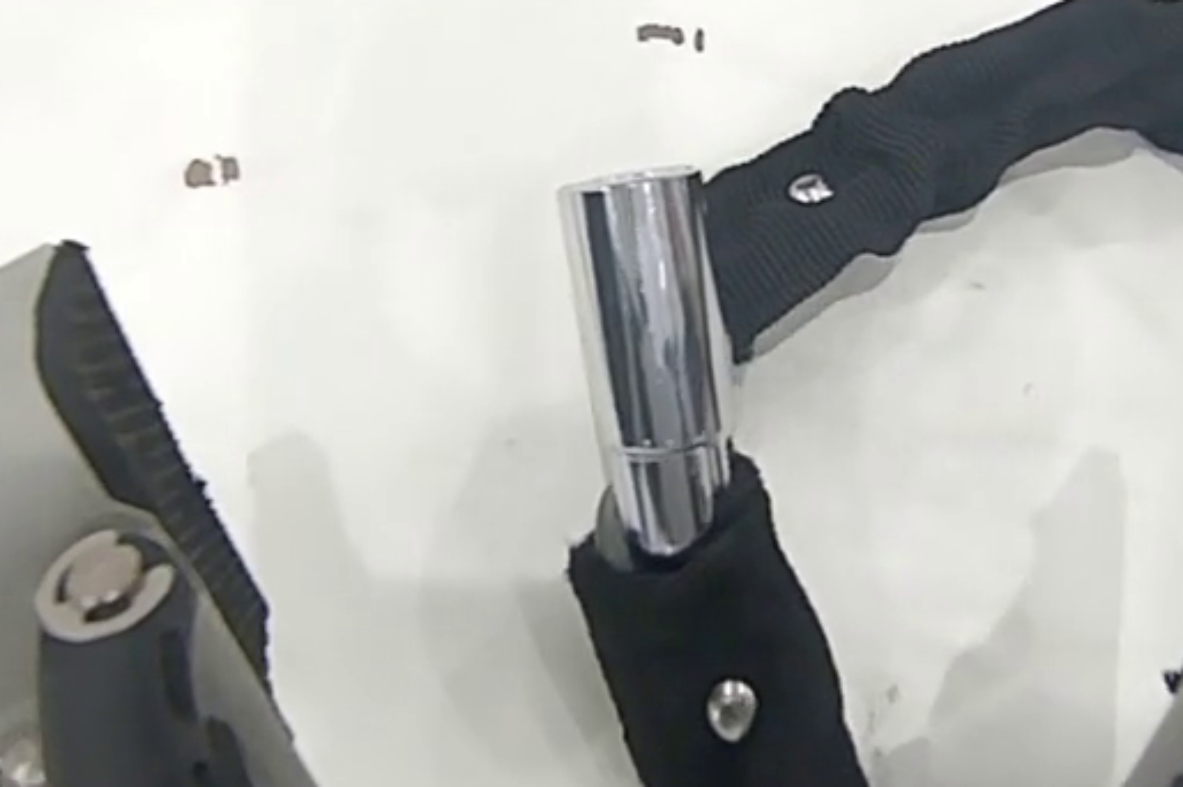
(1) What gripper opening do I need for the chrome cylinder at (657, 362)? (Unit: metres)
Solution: 0.016 metres
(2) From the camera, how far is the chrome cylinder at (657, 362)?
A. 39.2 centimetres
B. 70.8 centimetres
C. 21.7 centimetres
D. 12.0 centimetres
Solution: D. 12.0 centimetres
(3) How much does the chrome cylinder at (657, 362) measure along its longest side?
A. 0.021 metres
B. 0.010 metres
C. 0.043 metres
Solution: C. 0.043 metres
